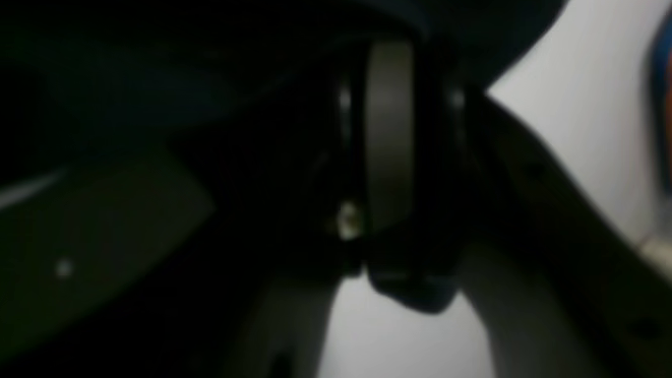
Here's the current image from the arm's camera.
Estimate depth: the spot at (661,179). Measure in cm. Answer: 50.0 cm
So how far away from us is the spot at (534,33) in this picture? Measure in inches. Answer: 9.9 in
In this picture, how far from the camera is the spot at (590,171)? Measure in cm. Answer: 38.2 cm
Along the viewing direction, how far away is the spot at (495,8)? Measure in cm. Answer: 22.8 cm
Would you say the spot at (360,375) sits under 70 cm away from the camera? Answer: yes
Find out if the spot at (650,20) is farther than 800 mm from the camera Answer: no
